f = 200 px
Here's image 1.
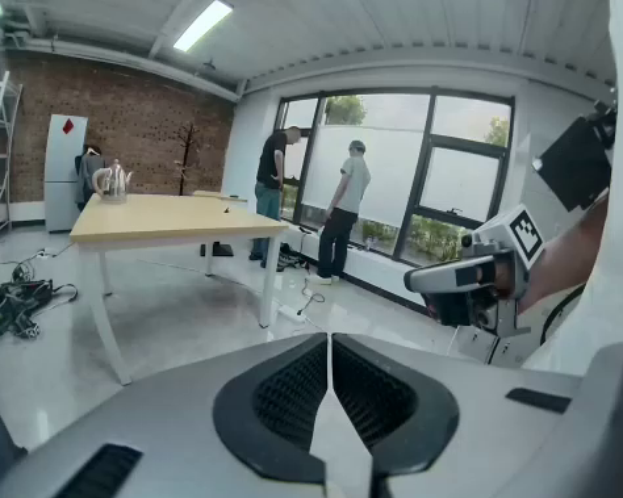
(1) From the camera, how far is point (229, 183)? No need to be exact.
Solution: approximately 3.2 m
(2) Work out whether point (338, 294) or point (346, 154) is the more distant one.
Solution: point (346, 154)
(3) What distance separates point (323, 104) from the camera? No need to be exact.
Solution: approximately 2.3 m
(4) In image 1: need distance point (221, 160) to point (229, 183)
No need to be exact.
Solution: approximately 0.5 m
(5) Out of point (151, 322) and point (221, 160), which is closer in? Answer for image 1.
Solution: point (151, 322)
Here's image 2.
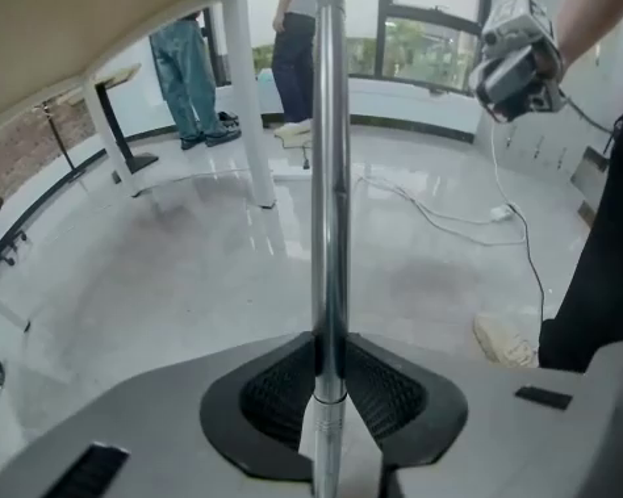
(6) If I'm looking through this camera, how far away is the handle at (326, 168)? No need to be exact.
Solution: approximately 0.1 m
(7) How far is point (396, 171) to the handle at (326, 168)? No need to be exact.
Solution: approximately 0.6 m
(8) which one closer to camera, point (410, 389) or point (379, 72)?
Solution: point (410, 389)
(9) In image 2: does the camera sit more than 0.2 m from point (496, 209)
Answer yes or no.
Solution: yes
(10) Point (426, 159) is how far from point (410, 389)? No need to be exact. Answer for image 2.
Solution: approximately 0.8 m
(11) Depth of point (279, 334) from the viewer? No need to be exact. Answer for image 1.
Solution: approximately 1.1 m
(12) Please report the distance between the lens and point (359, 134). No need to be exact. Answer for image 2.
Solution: approximately 0.8 m
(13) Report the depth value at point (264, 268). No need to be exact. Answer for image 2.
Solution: approximately 0.4 m
